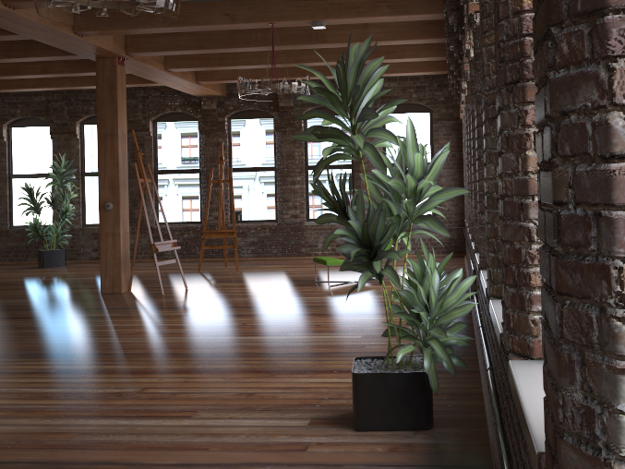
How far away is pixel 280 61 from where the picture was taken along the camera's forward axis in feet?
38.8

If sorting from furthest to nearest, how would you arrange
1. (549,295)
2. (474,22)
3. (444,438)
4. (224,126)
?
(224,126) → (474,22) → (444,438) → (549,295)

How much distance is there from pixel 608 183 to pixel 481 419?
11.3 ft

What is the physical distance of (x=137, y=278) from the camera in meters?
12.8

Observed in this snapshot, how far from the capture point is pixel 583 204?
1314 millimetres

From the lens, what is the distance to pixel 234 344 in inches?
275

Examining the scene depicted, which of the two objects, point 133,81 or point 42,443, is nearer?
point 42,443

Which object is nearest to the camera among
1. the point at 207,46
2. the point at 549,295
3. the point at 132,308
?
the point at 549,295

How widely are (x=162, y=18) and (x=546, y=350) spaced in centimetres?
401

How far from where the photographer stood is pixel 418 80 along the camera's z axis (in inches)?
582

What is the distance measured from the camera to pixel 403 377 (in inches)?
170

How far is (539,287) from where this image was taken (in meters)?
2.71

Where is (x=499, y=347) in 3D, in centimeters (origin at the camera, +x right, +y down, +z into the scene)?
(77, 46, 335)

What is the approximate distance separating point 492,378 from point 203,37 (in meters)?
7.68

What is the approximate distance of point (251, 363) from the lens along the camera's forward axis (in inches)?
244

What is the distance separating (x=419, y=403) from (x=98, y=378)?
102 inches

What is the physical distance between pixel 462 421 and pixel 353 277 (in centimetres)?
743

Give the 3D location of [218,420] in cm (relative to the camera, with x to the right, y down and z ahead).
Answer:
(-52, 104, 470)

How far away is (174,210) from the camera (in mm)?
15917

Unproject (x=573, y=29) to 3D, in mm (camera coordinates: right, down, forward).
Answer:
(431, -339, 1309)

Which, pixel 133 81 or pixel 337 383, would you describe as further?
pixel 133 81

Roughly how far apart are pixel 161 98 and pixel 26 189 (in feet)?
9.75

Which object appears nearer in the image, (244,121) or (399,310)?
(399,310)
